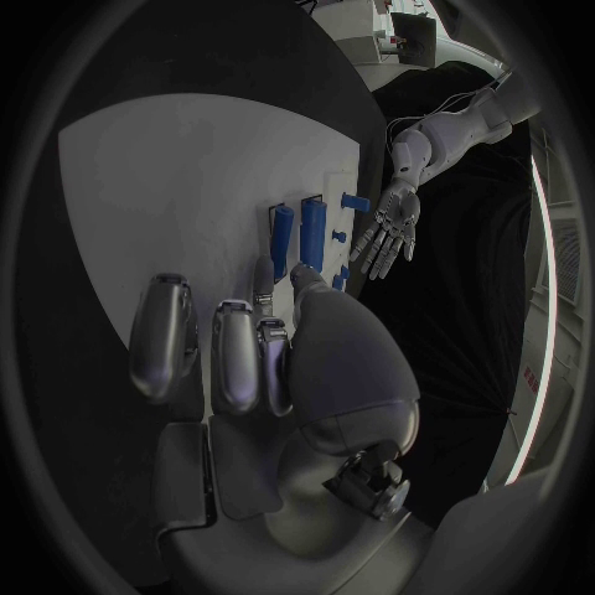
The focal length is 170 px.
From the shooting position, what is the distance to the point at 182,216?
0.235 ft

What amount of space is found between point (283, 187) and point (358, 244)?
0.834ft

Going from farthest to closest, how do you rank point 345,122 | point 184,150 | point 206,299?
point 345,122 > point 206,299 > point 184,150

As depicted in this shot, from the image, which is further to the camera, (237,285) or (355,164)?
(355,164)

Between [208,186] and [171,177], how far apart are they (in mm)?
22

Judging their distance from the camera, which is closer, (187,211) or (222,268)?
(187,211)

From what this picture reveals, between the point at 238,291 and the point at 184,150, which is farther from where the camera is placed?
the point at 238,291

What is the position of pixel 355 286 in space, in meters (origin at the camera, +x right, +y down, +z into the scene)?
(0.207, -0.028, 0.536)

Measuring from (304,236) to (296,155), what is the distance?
59 mm

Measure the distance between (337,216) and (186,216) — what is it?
0.204m

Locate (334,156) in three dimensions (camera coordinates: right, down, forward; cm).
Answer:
(5.1, -14.0, 17.6)

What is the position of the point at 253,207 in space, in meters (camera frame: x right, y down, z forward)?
(-0.028, -0.050, 0.108)

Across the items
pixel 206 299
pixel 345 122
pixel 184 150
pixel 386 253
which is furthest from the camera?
pixel 386 253

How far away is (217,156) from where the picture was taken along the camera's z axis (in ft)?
0.248

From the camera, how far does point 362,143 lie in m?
0.251

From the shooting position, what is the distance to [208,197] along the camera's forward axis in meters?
0.080

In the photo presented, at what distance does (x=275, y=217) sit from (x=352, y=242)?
280 millimetres

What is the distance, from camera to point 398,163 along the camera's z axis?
0.273 m

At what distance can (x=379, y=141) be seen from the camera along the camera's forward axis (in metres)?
0.372

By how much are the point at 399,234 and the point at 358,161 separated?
14.4cm

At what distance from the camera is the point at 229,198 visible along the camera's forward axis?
91 millimetres

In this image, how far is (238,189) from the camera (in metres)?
0.094

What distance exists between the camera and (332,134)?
16.2 cm
